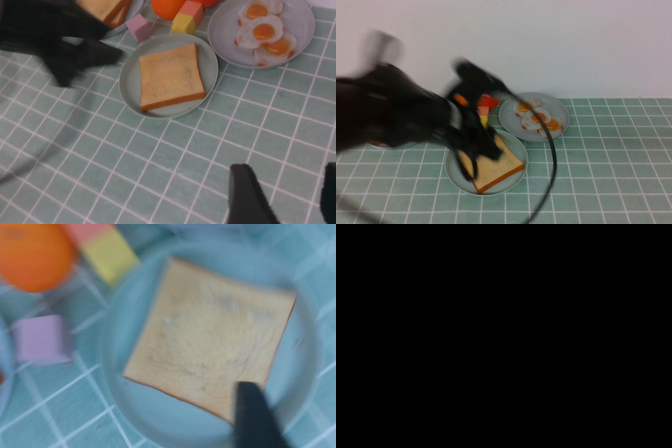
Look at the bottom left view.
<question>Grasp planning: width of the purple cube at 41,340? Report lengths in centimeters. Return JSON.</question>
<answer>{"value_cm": 4.9}</answer>
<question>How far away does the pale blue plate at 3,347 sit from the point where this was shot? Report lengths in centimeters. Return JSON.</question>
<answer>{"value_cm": 32.8}</answer>
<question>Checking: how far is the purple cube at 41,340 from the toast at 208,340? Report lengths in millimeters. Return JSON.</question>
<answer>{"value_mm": 138}</answer>
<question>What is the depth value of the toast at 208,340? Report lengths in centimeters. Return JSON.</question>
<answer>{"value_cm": 27.4}</answer>
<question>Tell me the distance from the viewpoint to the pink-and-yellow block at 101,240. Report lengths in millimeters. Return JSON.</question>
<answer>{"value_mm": 303}</answer>
